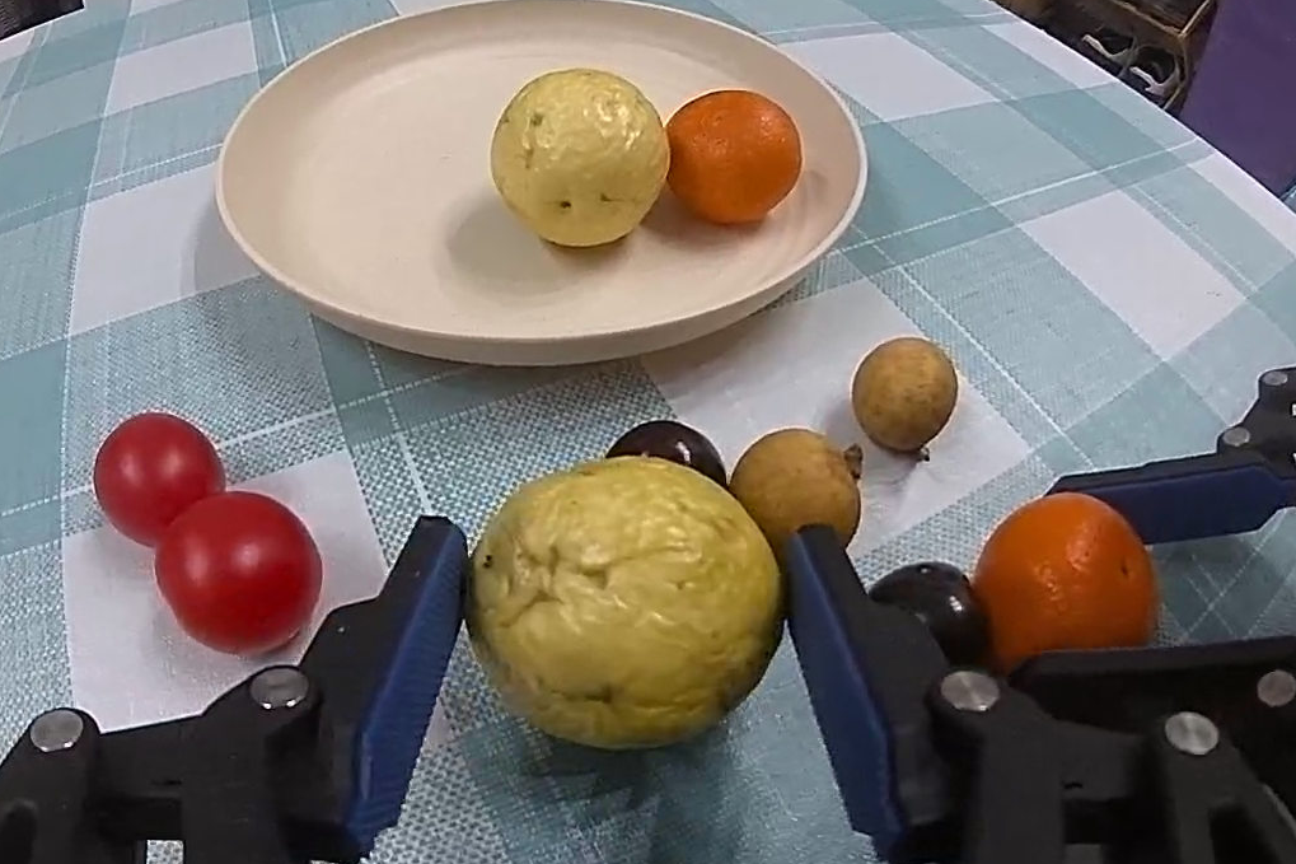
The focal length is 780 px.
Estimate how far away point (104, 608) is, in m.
0.161
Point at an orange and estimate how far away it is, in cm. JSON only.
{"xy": [731, 155], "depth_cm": 24.8}
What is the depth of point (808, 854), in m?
0.133
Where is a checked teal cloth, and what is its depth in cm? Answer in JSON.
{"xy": [10, 251], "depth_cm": 25.8}
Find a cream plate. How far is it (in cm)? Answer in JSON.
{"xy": [341, 200], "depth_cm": 26.5}
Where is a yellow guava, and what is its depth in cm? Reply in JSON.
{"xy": [579, 155], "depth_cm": 22.4}
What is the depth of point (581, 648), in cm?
10.8
